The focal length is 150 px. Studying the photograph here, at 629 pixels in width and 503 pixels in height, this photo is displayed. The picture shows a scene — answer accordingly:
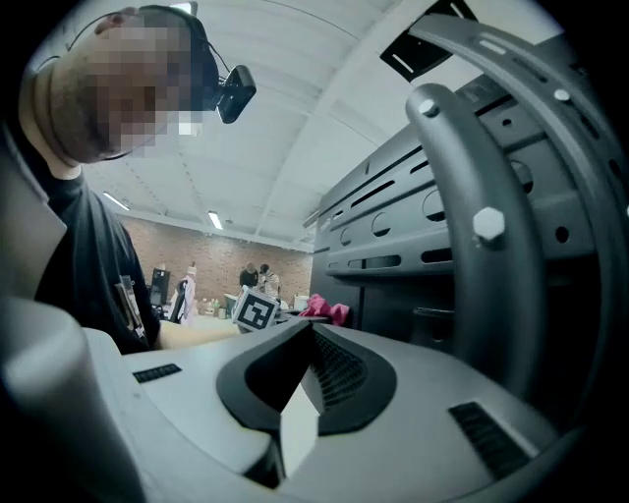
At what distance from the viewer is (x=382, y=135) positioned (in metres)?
1.229

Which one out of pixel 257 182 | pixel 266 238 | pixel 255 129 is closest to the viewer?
pixel 255 129

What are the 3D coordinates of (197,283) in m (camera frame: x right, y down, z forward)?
(-3.009, 0.864, 3.303)

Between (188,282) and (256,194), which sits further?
(256,194)

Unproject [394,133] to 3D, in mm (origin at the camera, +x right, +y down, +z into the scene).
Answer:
(851, -1206, 1172)

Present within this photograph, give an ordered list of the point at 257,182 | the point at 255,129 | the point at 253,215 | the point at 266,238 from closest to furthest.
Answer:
the point at 255,129 → the point at 257,182 → the point at 253,215 → the point at 266,238

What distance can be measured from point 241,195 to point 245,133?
1.335 m

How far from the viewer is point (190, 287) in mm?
1394

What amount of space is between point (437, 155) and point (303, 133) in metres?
1.550

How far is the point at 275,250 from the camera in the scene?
14.273 ft

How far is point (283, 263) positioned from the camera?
4.393 meters

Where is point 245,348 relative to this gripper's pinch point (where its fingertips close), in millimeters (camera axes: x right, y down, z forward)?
(-28, -2, -41)

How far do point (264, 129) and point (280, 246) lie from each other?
3.264 meters

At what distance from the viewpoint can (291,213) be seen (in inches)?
122.80

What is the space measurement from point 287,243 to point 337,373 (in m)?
4.384

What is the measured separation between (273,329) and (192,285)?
76.09 inches

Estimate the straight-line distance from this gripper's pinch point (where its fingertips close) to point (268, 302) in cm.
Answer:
15.9

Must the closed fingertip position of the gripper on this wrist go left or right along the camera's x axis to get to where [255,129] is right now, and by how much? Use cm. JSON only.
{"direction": "left", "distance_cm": 59.9}

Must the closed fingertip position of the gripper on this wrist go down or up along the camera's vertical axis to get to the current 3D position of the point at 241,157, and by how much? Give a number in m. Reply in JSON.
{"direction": "up", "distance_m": 1.281}

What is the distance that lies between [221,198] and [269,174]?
1341 millimetres

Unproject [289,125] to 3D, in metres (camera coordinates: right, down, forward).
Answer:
(-0.225, -1.277, 1.241)

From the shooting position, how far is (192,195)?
7.571 feet

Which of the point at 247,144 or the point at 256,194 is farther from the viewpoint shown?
the point at 256,194

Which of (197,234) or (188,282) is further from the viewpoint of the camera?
(197,234)

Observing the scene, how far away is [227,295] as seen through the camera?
3.480m

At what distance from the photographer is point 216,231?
3663mm

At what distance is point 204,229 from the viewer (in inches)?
138.66
